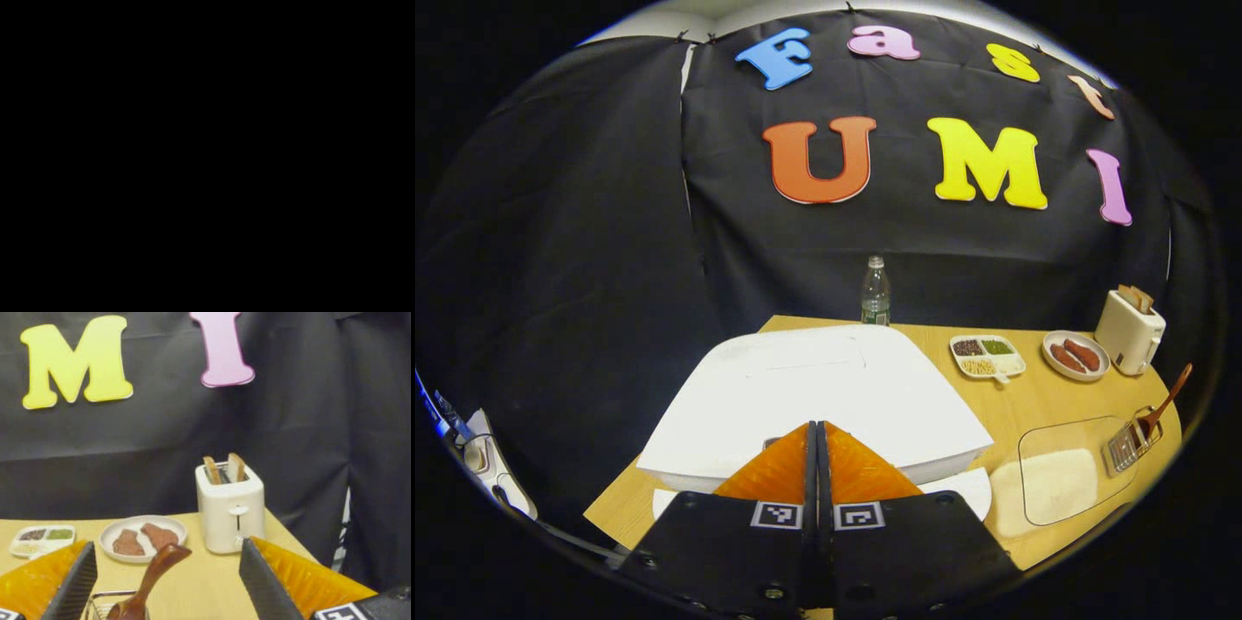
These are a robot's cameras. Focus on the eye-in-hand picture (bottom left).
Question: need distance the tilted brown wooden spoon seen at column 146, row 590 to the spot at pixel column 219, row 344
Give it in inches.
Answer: about 31.4 inches

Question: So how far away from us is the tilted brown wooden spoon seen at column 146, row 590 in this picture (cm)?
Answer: about 31.9 centimeters

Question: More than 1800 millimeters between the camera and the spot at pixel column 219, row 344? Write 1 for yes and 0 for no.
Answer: 0

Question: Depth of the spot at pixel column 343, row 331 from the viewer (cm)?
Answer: about 84.7 centimeters

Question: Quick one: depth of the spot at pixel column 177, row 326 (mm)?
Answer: about 812 millimeters

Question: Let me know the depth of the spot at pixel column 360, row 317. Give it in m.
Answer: about 0.742 meters

